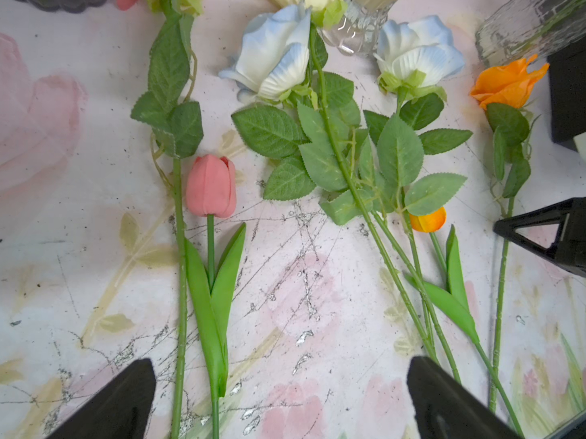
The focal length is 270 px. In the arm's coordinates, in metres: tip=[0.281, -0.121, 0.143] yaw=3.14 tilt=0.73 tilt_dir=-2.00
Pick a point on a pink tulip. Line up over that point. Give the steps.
Pink tulip: pixel (212, 175)
Spot straight below the gripper: (228, 321)
Error right in the picture ≈ -0.017 m
Error up in the picture ≈ 0.096 m
Picture right, in the arm's axes = (cos(yaw), sin(yaw)) = (cos(3.14), sin(3.14)) = (-1.000, 0.002)
Picture up, in the arm's axes = (-sin(yaw), cos(yaw)) = (-0.002, -1.000)
Move = error right × picture right + error up × picture up = -0.017 × (-1.000, 0.002) + 0.096 × (-0.002, -1.000) = (0.017, -0.096) m
New position = tip + move = (0.281, -0.121) + (0.017, -0.096) = (0.298, -0.217) m
Length of the move = √(0.017² + (-0.096)²) = 0.097 m
Already lined up (within 0.02 m)? 0.097 ≥ 0.02, so no
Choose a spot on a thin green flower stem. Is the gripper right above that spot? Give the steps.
Thin green flower stem: pixel (505, 251)
Spot straight below the gripper: (228, 321)
Error right in the picture ≈ 0.345 m
Error up in the picture ≈ 0.057 m
Picture right, in the arm's axes = (cos(yaw), sin(yaw)) = (cos(3.14), sin(3.14)) = (-1.000, 0.002)
Picture up, in the arm's axes = (-sin(yaw), cos(yaw)) = (-0.002, -1.000)
Move = error right × picture right + error up × picture up = 0.345 × (-1.000, 0.002) + 0.057 × (-0.002, -1.000) = (-0.345, -0.056) m
New position = tip + move = (0.281, -0.121) + (-0.345, -0.056) = (-0.064, -0.177) m
Length of the move = √((-0.345)² + (-0.056)²) = 0.350 m
Lined up (within 0.02 m)? 0.350 ≥ 0.02, so no
